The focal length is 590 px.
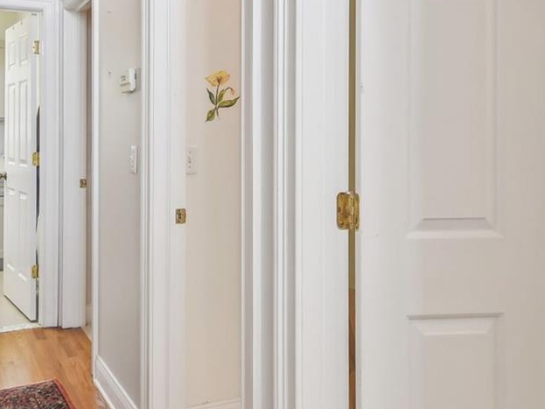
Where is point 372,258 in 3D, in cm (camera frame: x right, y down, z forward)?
(22, 11, 138)

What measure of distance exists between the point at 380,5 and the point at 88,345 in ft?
9.30

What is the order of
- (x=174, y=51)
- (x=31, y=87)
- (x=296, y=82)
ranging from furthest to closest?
(x=31, y=87)
(x=174, y=51)
(x=296, y=82)

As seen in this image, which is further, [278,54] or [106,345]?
[106,345]

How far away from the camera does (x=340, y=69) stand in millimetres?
1339

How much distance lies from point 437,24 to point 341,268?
60cm

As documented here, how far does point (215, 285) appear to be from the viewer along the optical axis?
2.49m

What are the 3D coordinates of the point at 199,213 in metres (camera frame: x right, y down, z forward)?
(-0.31, 0.02, 2.41)

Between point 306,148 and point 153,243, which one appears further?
point 153,243

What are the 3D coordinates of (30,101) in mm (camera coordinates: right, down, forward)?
(-1604, -685, 3689)

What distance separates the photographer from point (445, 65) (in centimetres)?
136

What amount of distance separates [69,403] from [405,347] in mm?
1907

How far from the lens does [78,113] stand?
3.57m

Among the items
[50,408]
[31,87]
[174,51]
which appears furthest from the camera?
[31,87]

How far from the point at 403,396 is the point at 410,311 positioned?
0.19 m

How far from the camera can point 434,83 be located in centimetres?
136

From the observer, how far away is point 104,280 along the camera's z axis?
274 centimetres

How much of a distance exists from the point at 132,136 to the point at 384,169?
1.34 metres

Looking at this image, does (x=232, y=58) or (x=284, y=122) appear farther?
(x=232, y=58)

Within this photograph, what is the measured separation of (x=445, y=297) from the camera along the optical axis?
4.71 feet

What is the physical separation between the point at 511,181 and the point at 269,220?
564 mm

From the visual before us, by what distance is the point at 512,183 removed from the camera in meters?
1.42

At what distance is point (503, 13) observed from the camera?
1367mm
